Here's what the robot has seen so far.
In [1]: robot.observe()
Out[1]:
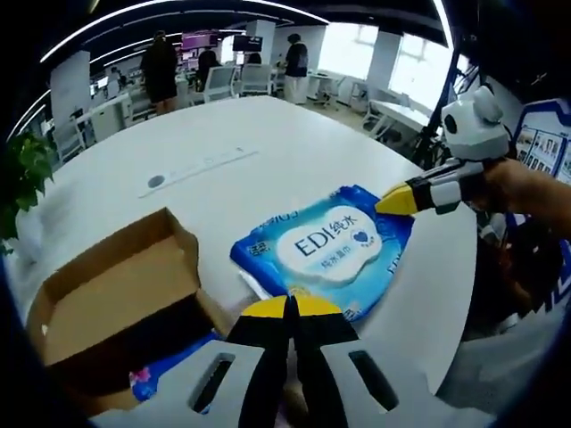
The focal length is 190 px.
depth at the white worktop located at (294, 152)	45.2 centimetres
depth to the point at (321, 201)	20.2 centimetres
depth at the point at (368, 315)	19.6 centimetres
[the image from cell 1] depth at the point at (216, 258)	22.9 centimetres
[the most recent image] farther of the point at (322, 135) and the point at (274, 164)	The point at (322, 135)
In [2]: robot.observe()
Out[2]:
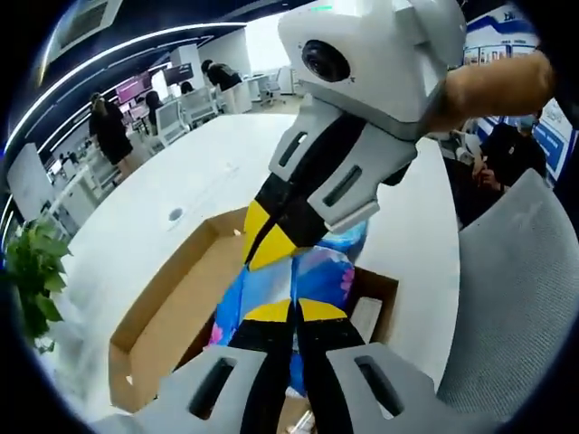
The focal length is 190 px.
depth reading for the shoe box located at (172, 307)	21.4 centimetres
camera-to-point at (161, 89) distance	299.4 centimetres
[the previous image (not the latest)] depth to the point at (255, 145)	45.3 centimetres
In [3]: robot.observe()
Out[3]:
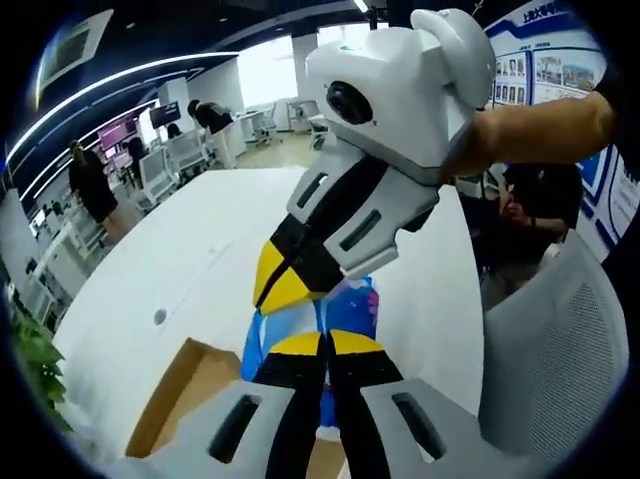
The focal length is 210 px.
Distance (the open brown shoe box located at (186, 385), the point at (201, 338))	9.9 centimetres
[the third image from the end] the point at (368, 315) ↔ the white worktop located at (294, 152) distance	38.8 centimetres
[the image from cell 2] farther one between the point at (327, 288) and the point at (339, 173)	The point at (327, 288)
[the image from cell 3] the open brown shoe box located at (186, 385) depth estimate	21.0 centimetres
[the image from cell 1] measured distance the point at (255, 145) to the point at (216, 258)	32.1 centimetres
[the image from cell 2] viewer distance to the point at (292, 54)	6.5 centimetres
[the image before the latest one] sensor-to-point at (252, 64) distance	416.3 centimetres
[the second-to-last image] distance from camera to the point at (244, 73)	441.4 centimetres
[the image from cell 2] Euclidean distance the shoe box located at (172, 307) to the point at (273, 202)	24.0 centimetres
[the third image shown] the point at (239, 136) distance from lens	350.0 centimetres
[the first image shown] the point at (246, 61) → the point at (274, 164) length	356.4 centimetres
